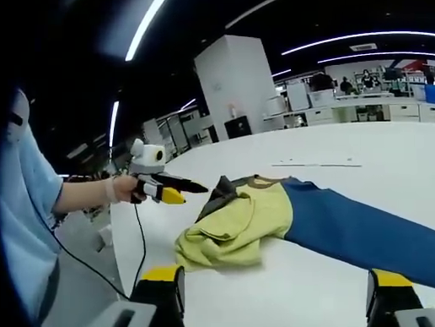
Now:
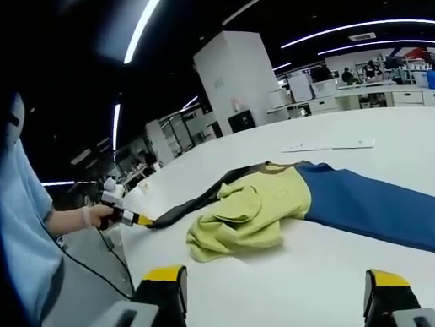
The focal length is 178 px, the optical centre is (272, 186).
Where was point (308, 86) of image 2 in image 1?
[305, 95]
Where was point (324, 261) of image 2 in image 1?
[298, 282]
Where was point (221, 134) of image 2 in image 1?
[216, 139]
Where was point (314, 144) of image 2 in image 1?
[304, 159]
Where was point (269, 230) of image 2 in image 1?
[249, 248]
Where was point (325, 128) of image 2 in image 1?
[317, 141]
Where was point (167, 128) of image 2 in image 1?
[164, 128]
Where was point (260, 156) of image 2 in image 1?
[249, 168]
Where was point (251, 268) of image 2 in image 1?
[231, 282]
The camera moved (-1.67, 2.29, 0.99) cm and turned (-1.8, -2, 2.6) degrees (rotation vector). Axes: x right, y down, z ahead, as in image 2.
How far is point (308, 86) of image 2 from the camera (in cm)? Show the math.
In image 1: (305, 95)
Lens distortion: too large to triangulate
Estimated depth ≈ 209.1 cm
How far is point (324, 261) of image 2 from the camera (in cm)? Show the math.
In image 1: (298, 282)
Lens distortion: too large to triangulate
Estimated depth ≈ 19.0 cm
